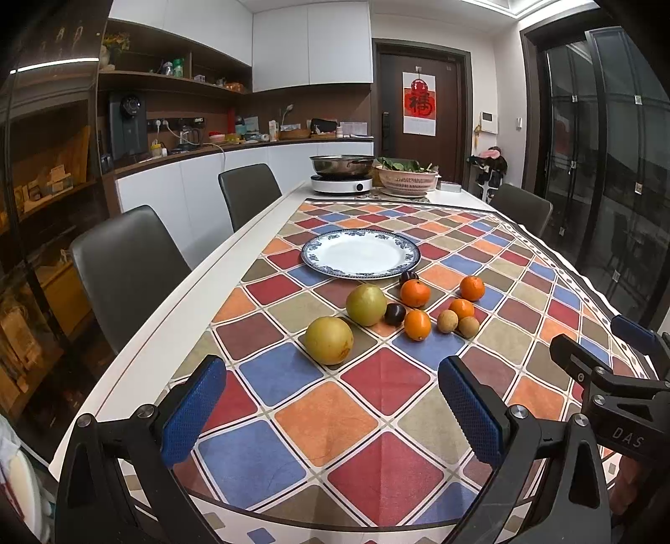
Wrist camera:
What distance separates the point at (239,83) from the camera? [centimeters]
The camera is 160.6 cm from the point at (239,83).
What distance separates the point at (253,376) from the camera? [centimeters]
The camera is 24.3 cm from the point at (253,376).
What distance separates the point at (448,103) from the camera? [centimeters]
The camera is 188.3 cm from the point at (448,103).
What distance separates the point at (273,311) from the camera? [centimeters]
The camera is 34.0 cm from the point at (273,311).
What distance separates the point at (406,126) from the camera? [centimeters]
The camera is 209.0 cm from the point at (406,126).
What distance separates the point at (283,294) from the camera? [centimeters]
The camera is 37.3 cm from the point at (283,294).
